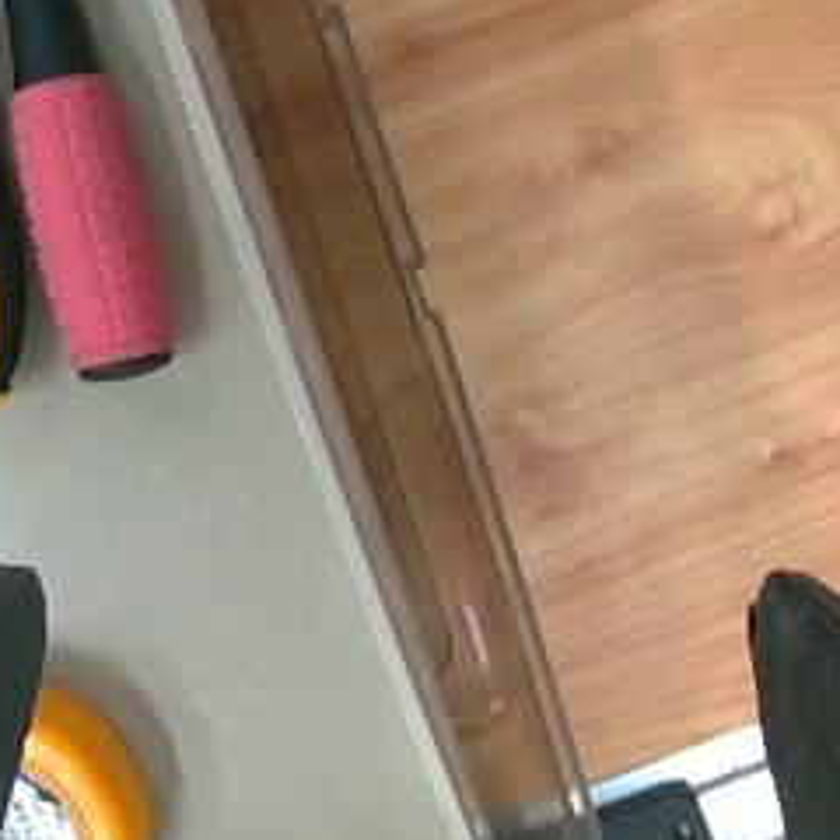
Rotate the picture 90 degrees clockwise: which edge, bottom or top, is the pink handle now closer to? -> top
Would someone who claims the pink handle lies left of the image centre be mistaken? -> no
